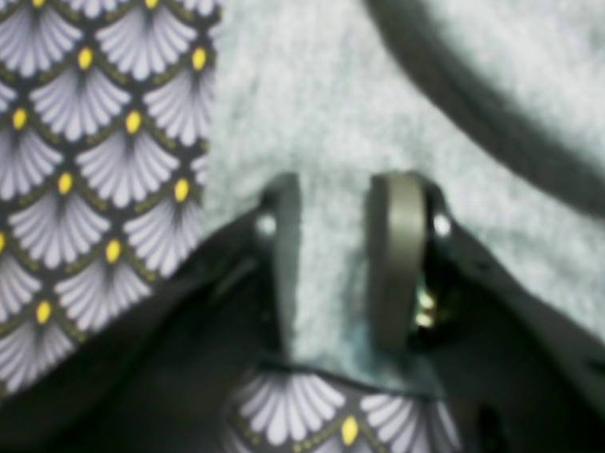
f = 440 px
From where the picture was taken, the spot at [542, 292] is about 10cm away.
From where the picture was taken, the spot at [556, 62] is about 11cm away.
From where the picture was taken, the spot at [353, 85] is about 12cm away.
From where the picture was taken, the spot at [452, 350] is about 9cm away.
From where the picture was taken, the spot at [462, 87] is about 11cm away.
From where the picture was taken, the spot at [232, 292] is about 8cm away.
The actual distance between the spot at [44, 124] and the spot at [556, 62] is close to 15cm.
